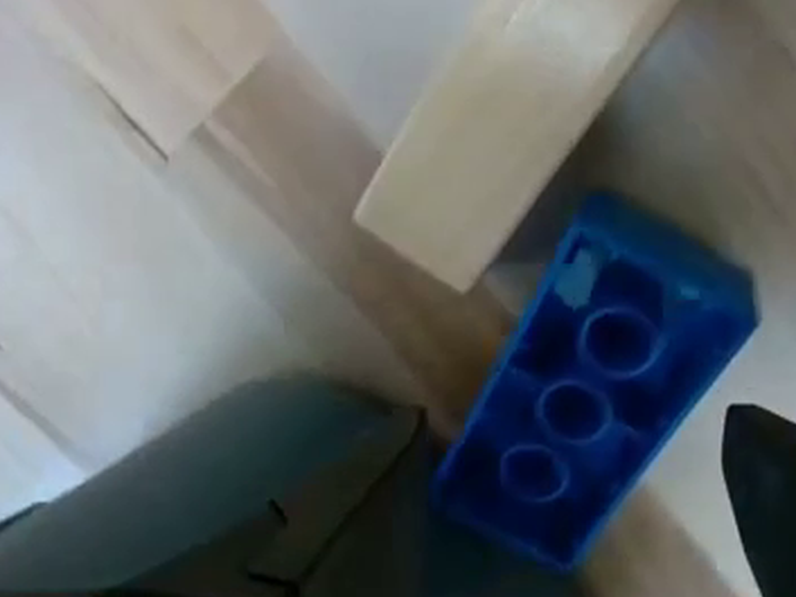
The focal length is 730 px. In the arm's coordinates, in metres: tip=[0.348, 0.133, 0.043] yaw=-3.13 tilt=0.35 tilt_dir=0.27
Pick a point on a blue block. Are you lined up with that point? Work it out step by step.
Blue block: at (596, 381)
Spot straight below the gripper: (597, 393)
Error right in the picture ≈ 0.000 m
Error up in the picture ≈ 0.002 m
Picture right, in the arm's axes = (cos(yaw), sin(yaw)) = (cos(-3.13), sin(-3.13)) = (-1.000, -0.012)
Picture up, in the arm's axes = (-sin(yaw), cos(yaw)) = (0.012, -1.000)
Move = error right · picture right + error up · picture up = 0.000 · (-1.000, -0.012) + 0.002 · (0.012, -1.000) = (0.000, -0.002) m
Target = tip + move = (0.348, 0.133) + (0.000, -0.002) = (0.348, 0.131) m
Distance to move = √(0.000² + (-0.002)²) = 0.002 m
Lined up (within 0.02 m)? 0.002 < 0.02, so yes
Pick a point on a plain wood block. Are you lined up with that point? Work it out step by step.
Plain wood block: at (535, 77)
Spot straight below the gripper: (597, 393)
Error right in the picture ≈ -0.013 m
Error up in the picture ≈ 0.050 m
Picture right, in the arm's axes = (cos(yaw), sin(yaw)) = (cos(-3.13), sin(-3.13)) = (-1.000, -0.012)
Picture up, in the arm's axes = (-sin(yaw), cos(yaw)) = (0.012, -1.000)
Move = error right · picture right + error up · picture up = -0.013 · (-1.000, -0.012) + 0.050 · (0.012, -1.000) = (0.014, -0.050) m
Target = tip + move = (0.348, 0.133) + (0.014, -0.050) = (0.362, 0.083) m
Distance to move = √(0.014² + (-0.050)²) = 0.052 m
Lined up (within 0.02 m)? 0.052 ≥ 0.02, so no
